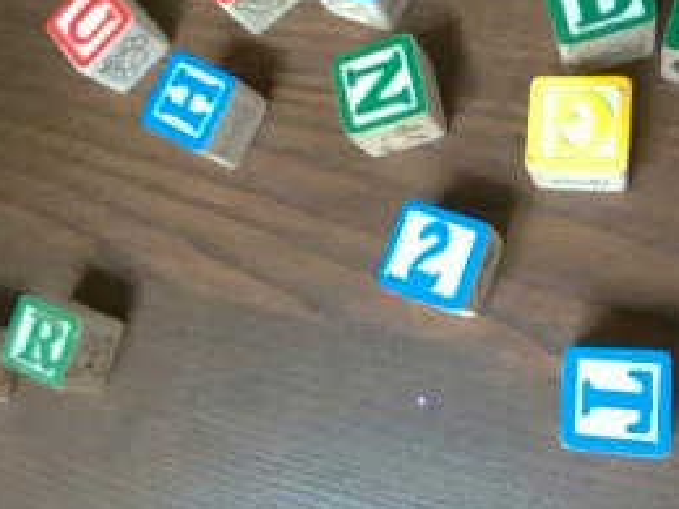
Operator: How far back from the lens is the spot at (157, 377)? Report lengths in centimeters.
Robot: 33.1 cm
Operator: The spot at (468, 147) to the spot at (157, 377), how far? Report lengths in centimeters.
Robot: 14.8 cm
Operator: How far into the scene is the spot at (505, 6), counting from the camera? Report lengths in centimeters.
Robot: 30.6 cm
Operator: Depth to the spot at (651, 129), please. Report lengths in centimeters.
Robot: 28.4 cm
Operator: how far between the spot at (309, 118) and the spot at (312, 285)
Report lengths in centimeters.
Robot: 6.4 cm
